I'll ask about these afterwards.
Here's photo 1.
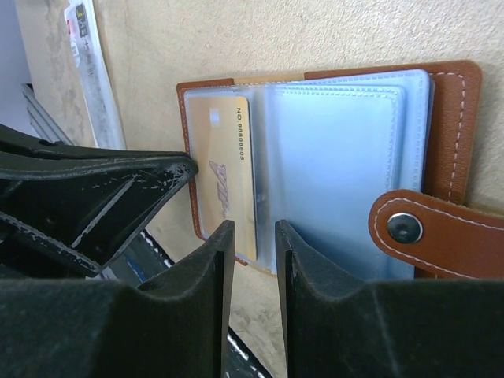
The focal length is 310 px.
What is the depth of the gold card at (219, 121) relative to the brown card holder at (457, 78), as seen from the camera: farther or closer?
Farther

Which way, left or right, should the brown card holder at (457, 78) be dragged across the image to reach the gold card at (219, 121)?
Left

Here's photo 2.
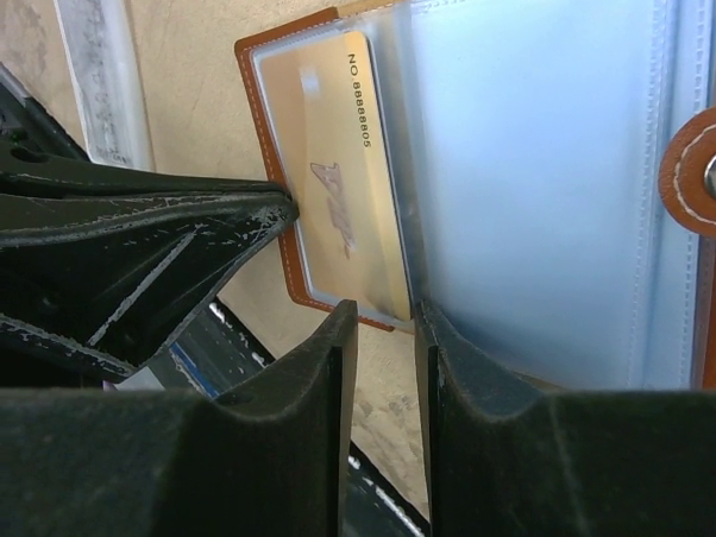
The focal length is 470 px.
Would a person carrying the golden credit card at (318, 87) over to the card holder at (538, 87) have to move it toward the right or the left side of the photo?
Right

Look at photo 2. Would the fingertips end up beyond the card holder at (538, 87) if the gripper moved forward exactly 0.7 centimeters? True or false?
False

